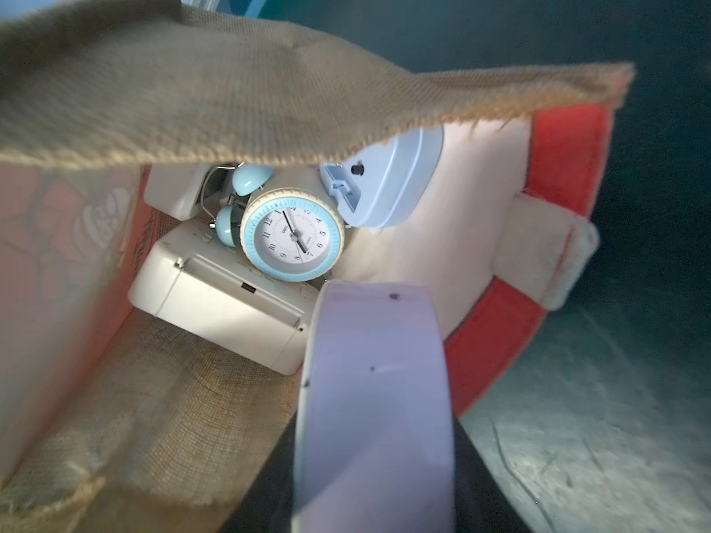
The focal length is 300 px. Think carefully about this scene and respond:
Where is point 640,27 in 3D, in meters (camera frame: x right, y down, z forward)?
(0.136, -0.106, 0.136)

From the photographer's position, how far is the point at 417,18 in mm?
234

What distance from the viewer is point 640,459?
0.134m

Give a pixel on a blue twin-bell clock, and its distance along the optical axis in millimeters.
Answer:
(292, 239), 212 millimeters

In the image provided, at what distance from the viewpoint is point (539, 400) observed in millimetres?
164

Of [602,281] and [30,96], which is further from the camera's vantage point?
[602,281]

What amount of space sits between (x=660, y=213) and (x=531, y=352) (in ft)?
0.281

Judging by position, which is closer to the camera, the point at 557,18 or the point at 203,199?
the point at 557,18

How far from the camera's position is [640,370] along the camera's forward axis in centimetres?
13.4

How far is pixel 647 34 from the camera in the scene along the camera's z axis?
5.30 inches

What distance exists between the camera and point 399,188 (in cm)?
17.7

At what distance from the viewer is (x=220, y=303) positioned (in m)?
0.198

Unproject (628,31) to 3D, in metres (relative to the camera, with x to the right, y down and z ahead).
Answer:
(0.133, -0.107, 0.140)

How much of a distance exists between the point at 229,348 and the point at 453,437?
174mm

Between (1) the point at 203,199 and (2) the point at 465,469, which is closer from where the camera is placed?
(2) the point at 465,469

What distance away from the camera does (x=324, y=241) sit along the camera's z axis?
0.216m

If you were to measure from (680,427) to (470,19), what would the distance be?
0.243m
